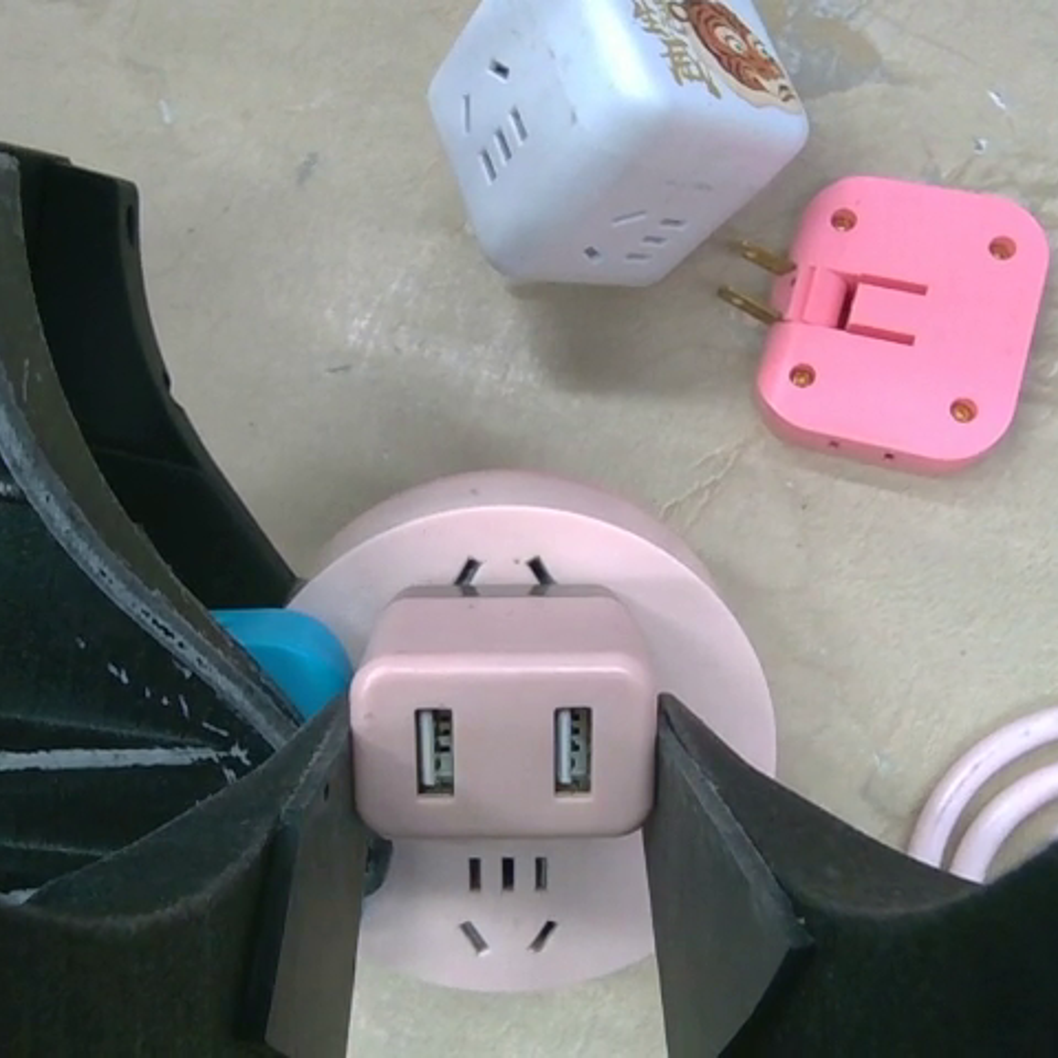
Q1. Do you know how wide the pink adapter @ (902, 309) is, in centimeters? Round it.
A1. ~7 centimeters

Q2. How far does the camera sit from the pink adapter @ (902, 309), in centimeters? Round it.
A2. ~22 centimeters

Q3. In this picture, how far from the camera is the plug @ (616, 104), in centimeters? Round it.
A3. ~18 centimeters

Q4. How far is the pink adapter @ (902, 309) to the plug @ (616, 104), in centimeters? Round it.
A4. ~9 centimeters

